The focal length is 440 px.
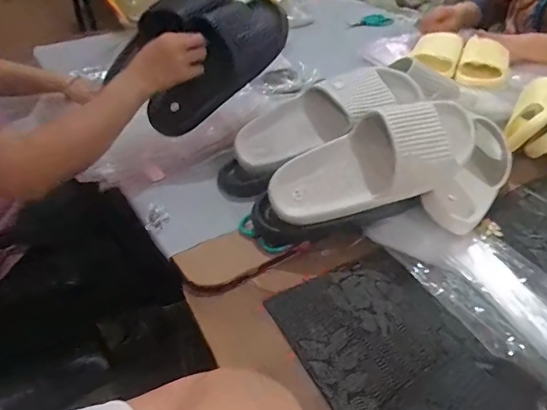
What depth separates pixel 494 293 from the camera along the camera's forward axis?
1.671ft

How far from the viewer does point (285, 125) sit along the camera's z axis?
0.651 metres

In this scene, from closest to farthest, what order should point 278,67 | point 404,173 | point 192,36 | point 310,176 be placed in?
point 404,173 < point 310,176 < point 192,36 < point 278,67

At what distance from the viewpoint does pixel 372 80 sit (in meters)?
0.624

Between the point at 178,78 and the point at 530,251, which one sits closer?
the point at 530,251

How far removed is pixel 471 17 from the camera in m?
1.152

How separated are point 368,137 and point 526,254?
0.845ft

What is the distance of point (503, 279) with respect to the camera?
1.707 feet

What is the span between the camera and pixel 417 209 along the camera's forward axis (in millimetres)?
578

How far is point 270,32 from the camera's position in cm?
68.7

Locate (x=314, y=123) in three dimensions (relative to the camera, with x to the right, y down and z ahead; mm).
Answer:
(61, -121, 650)

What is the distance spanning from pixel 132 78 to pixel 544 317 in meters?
0.563

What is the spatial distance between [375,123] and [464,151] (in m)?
0.135

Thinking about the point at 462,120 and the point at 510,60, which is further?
the point at 510,60

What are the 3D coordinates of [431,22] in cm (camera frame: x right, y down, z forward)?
(40.6, -47.0, 112.3)

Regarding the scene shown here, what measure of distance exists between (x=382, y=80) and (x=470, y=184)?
19.1 centimetres

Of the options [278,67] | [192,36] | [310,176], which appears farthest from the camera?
[278,67]

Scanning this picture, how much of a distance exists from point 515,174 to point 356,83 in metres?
0.306

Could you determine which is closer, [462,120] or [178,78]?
[462,120]

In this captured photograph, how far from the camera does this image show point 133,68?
0.562 m

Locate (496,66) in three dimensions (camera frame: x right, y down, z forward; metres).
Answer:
(0.484, -0.300, 0.949)

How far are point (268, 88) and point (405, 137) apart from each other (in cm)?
41.6

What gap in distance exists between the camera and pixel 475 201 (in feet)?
1.913
